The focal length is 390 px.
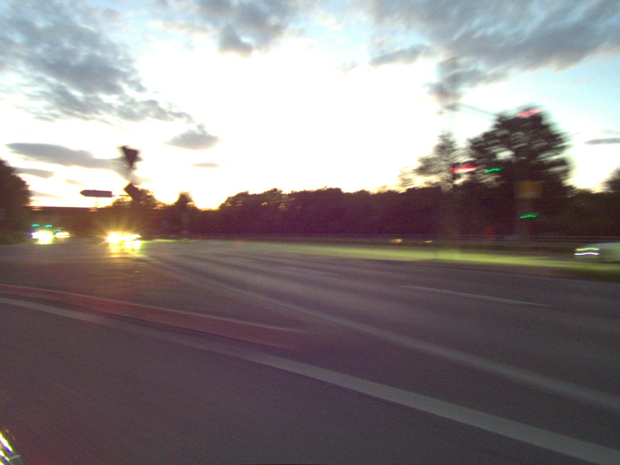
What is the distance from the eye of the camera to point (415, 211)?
41.8 m

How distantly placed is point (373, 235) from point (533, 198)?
1907 centimetres

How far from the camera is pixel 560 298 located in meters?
7.51

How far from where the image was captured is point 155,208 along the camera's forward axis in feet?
237

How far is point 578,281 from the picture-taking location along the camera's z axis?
9.30 m

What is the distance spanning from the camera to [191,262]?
17.3 meters

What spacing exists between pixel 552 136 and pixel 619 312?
3088cm

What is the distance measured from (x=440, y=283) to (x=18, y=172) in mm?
76347

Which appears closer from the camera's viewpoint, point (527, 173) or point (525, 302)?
point (525, 302)

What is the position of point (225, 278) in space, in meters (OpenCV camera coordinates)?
(-2.53, 1.34, 11.44)

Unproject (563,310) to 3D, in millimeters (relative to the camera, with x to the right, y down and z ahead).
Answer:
(4083, 1226, 6500)

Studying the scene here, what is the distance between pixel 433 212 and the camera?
4009cm

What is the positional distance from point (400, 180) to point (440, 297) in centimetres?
3612

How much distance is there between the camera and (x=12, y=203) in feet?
172

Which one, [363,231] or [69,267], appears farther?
[363,231]

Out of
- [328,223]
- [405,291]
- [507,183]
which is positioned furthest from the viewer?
[328,223]

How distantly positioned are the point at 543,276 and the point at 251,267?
935cm

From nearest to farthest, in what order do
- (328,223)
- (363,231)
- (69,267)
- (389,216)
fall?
(69,267), (389,216), (363,231), (328,223)

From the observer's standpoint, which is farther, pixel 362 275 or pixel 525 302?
pixel 362 275

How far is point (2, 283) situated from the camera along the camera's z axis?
9.36m

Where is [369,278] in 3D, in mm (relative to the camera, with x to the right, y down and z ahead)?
(1650, 1254, 10958)

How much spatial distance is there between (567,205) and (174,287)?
3252 cm

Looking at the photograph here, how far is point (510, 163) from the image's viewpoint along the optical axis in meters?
30.7
